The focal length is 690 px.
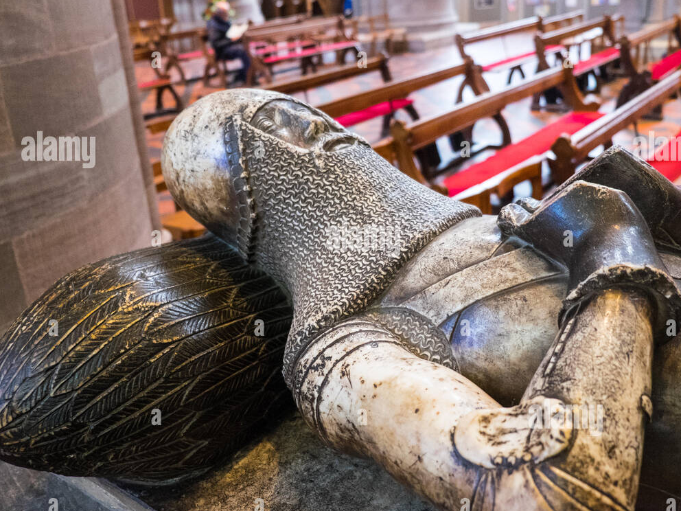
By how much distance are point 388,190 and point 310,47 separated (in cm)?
1066

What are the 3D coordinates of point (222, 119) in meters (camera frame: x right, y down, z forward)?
(-0.31, -0.35, 1.83)

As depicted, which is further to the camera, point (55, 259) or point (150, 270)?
point (55, 259)

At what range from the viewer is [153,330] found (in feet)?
5.61

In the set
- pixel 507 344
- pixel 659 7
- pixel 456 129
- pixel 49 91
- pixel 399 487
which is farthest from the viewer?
pixel 659 7

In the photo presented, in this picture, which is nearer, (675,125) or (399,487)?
(399,487)

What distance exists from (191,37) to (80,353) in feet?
42.5

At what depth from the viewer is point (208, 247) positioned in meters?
2.04

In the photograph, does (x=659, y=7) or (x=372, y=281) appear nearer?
(x=372, y=281)

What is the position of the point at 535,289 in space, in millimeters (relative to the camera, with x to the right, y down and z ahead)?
(412, 72, 1451)

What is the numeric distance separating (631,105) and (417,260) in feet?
11.8

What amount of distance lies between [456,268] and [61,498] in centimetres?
153

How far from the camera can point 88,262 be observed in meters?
3.10

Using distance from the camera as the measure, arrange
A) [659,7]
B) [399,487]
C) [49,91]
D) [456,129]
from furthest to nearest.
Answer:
[659,7]
[456,129]
[49,91]
[399,487]

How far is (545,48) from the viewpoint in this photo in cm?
835

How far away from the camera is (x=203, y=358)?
5.72ft

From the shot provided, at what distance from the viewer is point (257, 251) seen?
6.28ft

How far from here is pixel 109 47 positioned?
3.29 meters

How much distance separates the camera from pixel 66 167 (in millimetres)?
2917

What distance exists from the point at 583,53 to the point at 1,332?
1223 cm

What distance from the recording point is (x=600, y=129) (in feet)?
13.2

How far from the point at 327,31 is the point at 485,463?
535 inches

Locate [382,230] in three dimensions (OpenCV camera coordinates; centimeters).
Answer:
(10, -6, 168)
